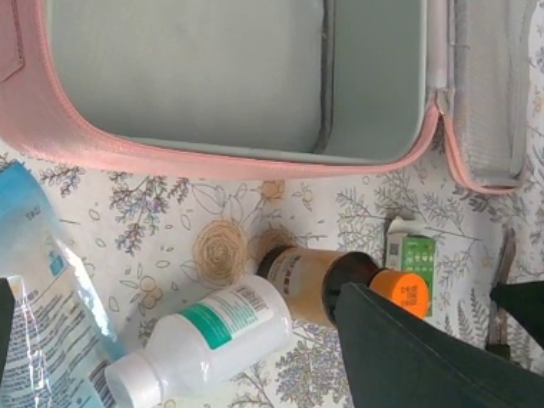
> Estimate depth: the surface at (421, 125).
Measured from the camera, the surface at (421, 125) is 34.9 cm away.
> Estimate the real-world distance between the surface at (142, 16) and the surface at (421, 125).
Measured point to point, the surface at (142, 16) and the surface at (421, 125) are 16.2 cm apart.
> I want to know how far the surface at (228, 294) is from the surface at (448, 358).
The 3D distance between the surface at (228, 294) and the surface at (448, 358) comes to 24.2 cm.
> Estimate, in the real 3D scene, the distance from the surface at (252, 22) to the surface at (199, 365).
The surface at (252, 22) and the surface at (199, 365) are 20.1 cm apart.
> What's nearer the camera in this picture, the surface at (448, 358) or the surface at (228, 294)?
Out of the surface at (448, 358) and the surface at (228, 294), closest to the camera is the surface at (448, 358).
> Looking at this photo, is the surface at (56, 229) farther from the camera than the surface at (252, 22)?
no
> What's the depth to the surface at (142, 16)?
The range from the camera to the surface at (142, 16) is 32.4 cm.
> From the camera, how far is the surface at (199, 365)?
In this image, the depth of the surface at (199, 365) is roughly 30.3 cm.
